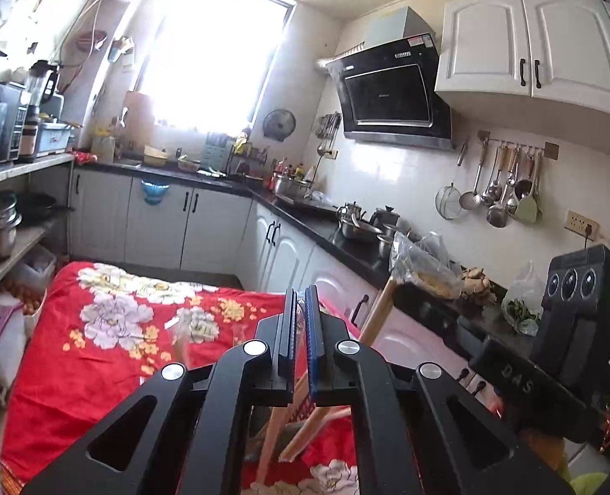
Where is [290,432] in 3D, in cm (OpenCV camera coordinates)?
(-1.5, 22.9, 26.3)

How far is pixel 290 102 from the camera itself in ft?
6.796

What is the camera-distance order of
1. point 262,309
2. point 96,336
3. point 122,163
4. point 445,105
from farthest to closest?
point 122,163 > point 445,105 > point 262,309 > point 96,336

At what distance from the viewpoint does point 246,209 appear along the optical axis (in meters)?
1.708

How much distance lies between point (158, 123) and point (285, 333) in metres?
2.202

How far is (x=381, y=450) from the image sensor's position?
0.042 m

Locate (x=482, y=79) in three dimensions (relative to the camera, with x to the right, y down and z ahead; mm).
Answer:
(675, -612, 655)

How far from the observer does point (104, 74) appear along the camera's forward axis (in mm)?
1163

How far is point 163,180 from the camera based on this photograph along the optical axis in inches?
54.28

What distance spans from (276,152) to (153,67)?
1.357 m

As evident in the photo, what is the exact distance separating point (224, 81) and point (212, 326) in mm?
2104

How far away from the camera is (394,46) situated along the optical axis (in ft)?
3.114

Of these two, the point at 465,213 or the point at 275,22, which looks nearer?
the point at 465,213

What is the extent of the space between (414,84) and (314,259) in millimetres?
985

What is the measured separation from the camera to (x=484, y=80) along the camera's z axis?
0.648 metres

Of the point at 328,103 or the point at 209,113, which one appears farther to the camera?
the point at 328,103

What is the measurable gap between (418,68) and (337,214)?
0.858 m

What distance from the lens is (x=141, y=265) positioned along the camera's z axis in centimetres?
150.6

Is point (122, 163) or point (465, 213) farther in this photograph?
point (122, 163)

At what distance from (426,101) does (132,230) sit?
71.82 inches

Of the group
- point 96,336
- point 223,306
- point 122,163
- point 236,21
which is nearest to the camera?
point 96,336

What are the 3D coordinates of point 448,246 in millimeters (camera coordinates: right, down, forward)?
(676, 0, 1103)

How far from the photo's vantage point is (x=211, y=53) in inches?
65.85
